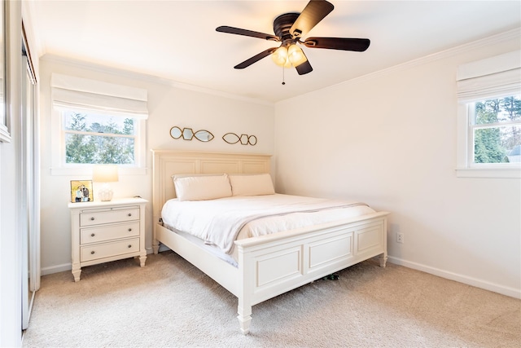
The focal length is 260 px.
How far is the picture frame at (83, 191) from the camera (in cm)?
293.6
